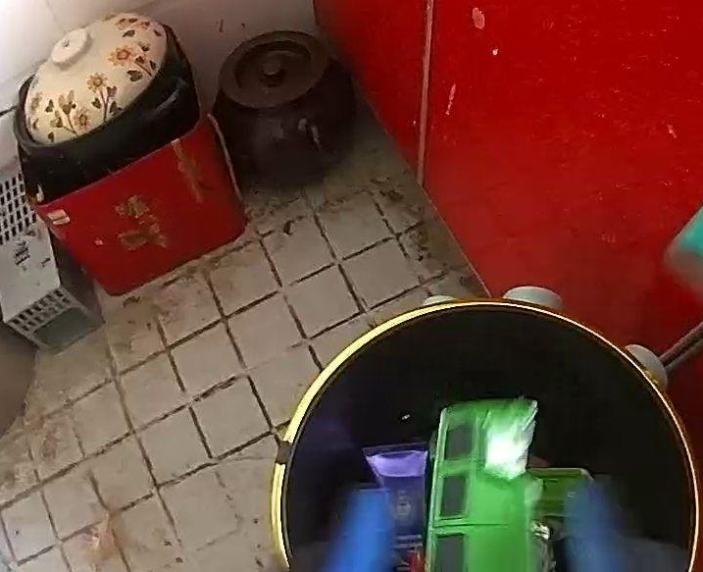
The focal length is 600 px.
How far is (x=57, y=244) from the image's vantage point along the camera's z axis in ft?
2.752

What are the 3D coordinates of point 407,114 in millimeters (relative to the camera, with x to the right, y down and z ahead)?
(66, -220, 752)

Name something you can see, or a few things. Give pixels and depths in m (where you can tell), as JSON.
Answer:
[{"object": "red cabinet", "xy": [618, 54], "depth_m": 0.324}, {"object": "black bin", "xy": [314, 417], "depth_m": 0.341}, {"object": "green wrapper", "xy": [476, 545]}]

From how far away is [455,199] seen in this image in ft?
2.381

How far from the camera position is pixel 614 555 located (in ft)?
0.267

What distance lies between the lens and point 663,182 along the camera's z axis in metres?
0.337

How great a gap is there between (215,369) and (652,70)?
0.740 metres

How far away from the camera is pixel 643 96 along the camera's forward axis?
0.319 m

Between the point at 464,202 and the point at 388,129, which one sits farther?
the point at 388,129

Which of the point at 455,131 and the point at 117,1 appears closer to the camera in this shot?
the point at 455,131

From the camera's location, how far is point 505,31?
43.8cm

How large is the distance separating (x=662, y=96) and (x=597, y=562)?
303 mm

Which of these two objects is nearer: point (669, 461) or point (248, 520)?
point (669, 461)

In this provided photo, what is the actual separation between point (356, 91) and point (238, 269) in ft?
1.114

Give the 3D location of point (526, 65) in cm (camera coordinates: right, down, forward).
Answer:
(12.9, -17.5, 43.5)

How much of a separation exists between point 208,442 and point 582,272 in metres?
0.588

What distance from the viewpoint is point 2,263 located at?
0.828 meters

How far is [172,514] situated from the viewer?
800 millimetres
